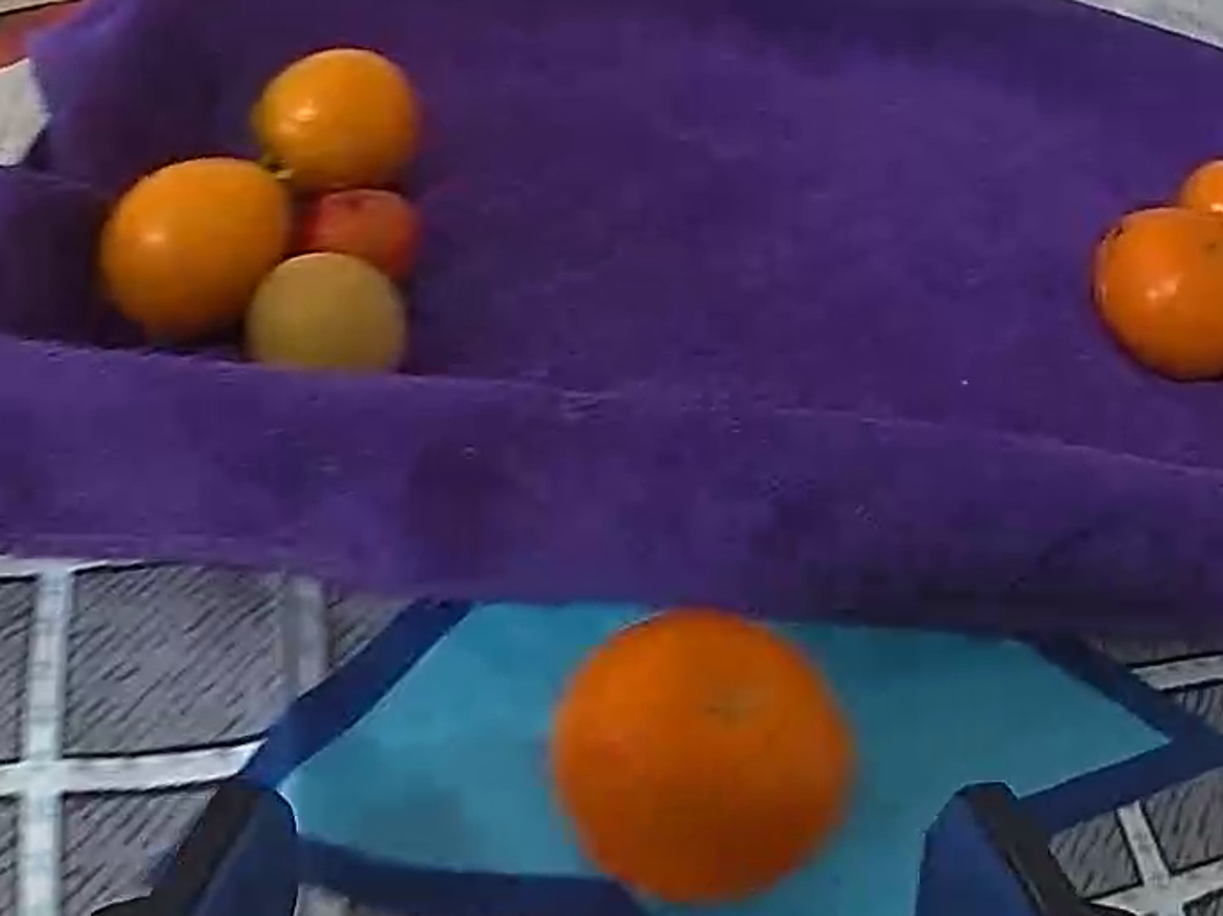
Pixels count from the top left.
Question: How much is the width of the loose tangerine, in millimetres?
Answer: I'd estimate 37 millimetres.

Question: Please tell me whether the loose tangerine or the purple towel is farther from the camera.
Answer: The purple towel is more distant.

